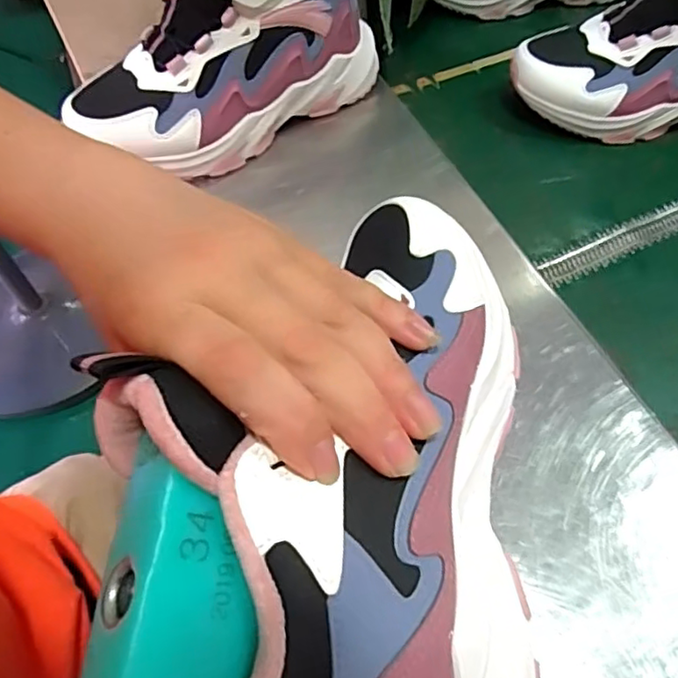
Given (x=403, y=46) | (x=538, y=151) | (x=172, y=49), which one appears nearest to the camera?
(x=172, y=49)

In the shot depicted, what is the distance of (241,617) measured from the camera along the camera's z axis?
17.4 cm

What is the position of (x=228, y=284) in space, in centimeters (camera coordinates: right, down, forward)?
(-3.4, -1.8, 19.2)

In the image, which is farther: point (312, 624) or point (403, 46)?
point (403, 46)

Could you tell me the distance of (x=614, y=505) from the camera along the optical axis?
11.36 inches

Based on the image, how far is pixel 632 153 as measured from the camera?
1.534 ft

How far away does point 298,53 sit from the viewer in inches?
16.28

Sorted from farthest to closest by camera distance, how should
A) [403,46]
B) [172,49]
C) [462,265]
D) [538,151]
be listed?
[403,46], [538,151], [172,49], [462,265]

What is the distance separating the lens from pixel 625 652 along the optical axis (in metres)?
0.259

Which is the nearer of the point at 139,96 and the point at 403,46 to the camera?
the point at 139,96

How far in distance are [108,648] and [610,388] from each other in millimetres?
263

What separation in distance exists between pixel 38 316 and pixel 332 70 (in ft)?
3.476

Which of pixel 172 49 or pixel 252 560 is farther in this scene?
pixel 172 49

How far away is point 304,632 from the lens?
169 mm

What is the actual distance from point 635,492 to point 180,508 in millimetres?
223

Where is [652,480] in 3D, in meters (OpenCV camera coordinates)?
(0.154, 0.069, 0.294)

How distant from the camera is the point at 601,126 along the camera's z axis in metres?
0.457

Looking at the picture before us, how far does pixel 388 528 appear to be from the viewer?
0.192 metres

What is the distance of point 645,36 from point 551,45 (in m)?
0.071

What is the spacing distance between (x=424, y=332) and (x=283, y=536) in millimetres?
86

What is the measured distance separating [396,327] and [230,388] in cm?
7.3

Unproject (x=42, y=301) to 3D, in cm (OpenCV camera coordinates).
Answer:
(-60.2, -8.3, 128.9)

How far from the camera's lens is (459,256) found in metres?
0.256
